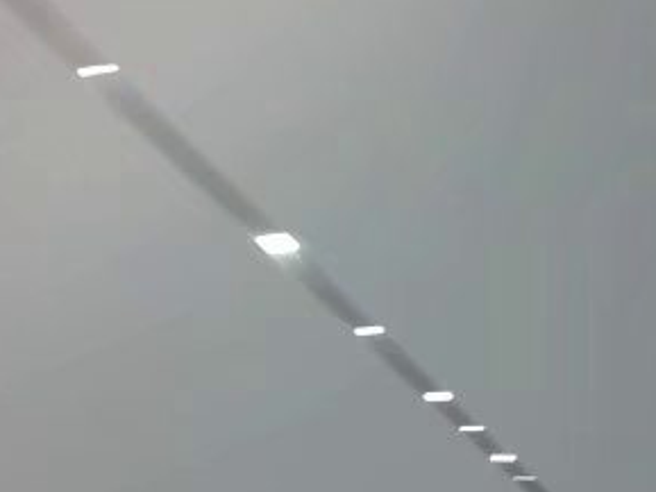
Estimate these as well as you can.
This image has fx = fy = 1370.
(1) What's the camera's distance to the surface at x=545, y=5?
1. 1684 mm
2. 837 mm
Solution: 2. 837 mm
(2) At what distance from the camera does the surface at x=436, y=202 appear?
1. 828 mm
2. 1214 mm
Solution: 1. 828 mm
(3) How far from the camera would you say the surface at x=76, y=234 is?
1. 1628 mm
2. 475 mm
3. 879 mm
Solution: 3. 879 mm
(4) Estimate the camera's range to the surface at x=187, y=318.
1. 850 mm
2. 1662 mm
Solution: 1. 850 mm
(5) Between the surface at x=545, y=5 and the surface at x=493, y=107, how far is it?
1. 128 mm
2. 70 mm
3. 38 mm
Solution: 2. 70 mm
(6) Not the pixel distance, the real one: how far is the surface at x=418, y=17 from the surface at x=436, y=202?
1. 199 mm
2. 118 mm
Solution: 2. 118 mm
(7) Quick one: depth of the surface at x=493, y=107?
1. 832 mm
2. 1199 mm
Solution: 1. 832 mm
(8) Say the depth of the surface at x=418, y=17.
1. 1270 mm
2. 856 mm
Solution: 2. 856 mm
